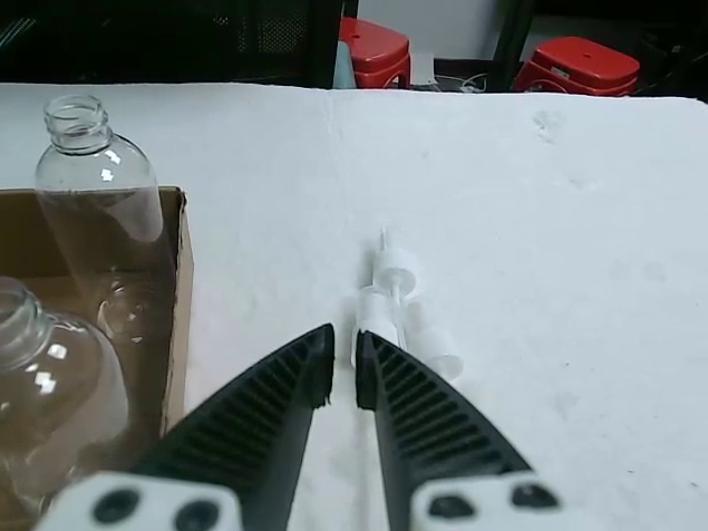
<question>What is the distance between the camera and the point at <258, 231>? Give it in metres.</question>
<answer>approximately 0.316 metres</answer>
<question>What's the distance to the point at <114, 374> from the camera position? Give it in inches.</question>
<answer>approximately 5.9 inches</answer>
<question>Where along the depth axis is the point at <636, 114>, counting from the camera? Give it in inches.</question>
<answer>approximately 19.5 inches</answer>
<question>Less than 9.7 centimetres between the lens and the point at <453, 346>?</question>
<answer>nope</answer>
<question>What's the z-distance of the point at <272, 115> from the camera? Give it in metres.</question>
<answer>approximately 0.421 metres</answer>
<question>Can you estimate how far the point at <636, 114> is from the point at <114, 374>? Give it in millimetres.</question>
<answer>approximately 525 millimetres</answer>
